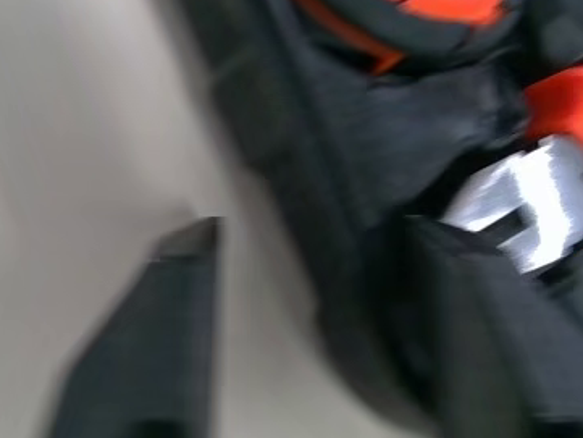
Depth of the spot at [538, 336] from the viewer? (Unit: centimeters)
About 7 centimeters
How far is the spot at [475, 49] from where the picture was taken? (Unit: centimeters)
About 11 centimeters
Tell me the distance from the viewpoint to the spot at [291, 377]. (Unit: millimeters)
About 111 millimeters
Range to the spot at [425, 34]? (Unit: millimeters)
About 108 millimeters
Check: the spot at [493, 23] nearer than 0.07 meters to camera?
Nope
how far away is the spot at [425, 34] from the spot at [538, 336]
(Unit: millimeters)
About 58 millimeters
